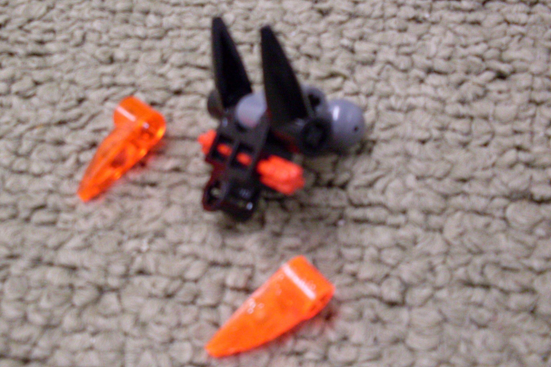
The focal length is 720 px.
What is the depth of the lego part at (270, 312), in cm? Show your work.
Edge pixels: (212, 356), (310, 262)
Real size: about 2.5 cm
Size in the image = sqrt((310 - 212)^2 + (356 - 262)^2) = 136 px
Depth = focal length * real size / size in the image = 720 * 2.5 / 136 = 13.2 cm
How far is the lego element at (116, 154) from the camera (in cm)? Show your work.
Edge pixels: (136, 97), (83, 200)
Real size: about 2.4 cm
Size in the image = sqrt((136 - 83)^2 + (200 - 97)^2) = 116 px
Depth = focal length * real size / size in the image = 720 * 2.4 / 116 = 14.9 cm
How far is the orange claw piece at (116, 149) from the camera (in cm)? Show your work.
Edge pixels: (149, 105), (85, 201)
Real size: about 2.4 cm
Size in the image = sqrt((149 - 85)^2 + (201 - 105)^2) = 115 px
Depth = focal length * real size / size in the image = 720 * 2.4 / 115 = 15.0 cm
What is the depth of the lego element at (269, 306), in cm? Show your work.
Edge pixels: (213, 356), (310, 262)
Real size: about 2.5 cm
Size in the image = sqrt((310 - 213)^2 + (356 - 262)^2) = 135 px
Depth = focal length * real size / size in the image = 720 * 2.5 / 135 = 13.3 cm
